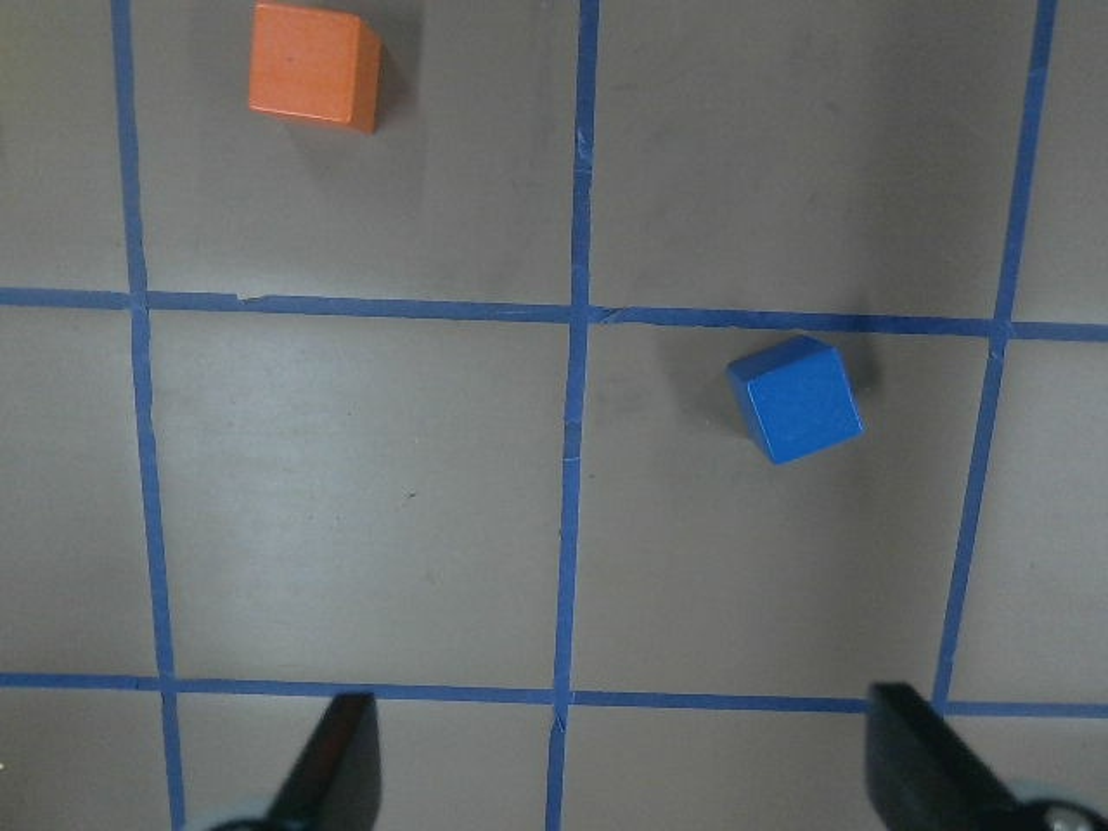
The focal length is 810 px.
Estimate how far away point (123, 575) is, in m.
0.484
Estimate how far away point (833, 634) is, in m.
0.493
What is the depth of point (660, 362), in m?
0.455
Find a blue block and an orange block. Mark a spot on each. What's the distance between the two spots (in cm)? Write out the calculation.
Blue block: pixel (790, 388), depth ≈ 40.8 cm
Orange block: pixel (314, 56), depth ≈ 37.3 cm
Difference in the image plane ≈ 27.7 cm
Depth difference = 40.8 - 37.3 = 3.5 cm
Total distance = sqrt(difference in the image plane^2 + depth difference^2) = sqrt(27.7^2 + 3.5^2) = 27.9 cm
